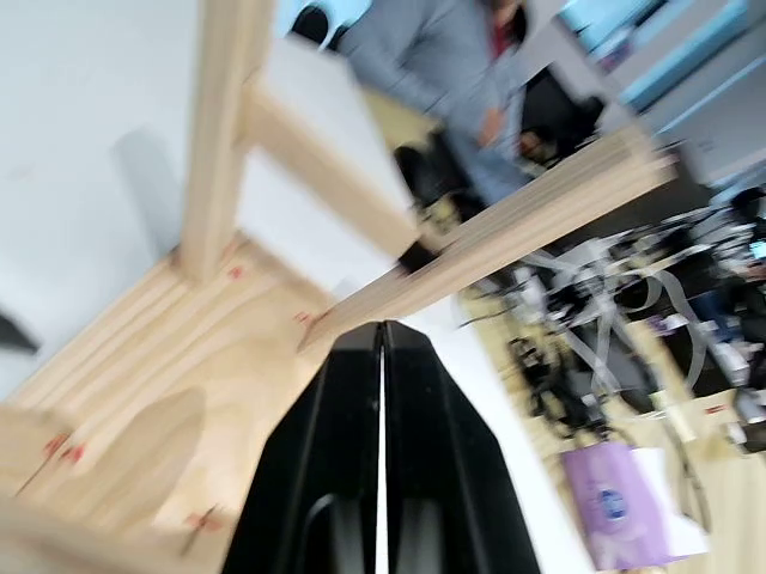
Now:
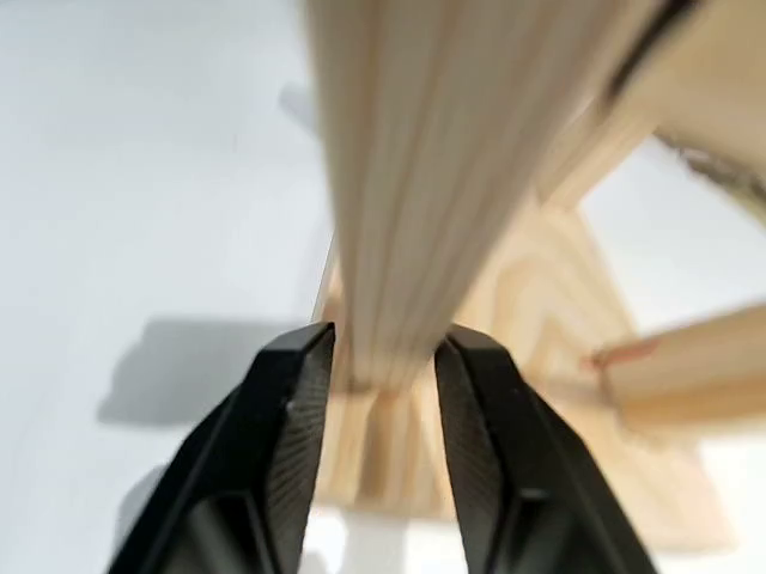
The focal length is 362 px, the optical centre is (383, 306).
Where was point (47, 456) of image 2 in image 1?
out of view
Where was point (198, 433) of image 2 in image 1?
on the gripper
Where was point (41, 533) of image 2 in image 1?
out of view
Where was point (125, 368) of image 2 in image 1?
out of view
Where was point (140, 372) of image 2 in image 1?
out of view
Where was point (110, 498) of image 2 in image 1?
out of view
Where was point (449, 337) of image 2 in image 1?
on the gripper
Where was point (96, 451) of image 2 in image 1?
out of view
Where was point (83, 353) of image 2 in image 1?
out of view
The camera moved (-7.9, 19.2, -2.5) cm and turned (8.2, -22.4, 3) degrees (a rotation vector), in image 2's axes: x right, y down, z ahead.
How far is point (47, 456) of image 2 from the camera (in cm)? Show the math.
Match in image 1: out of view, so can't triangulate
Depth: about 10.8 cm
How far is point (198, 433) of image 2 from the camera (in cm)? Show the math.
Match in image 1: it moves with the camera, so can't triangulate
Depth: about 6.5 cm
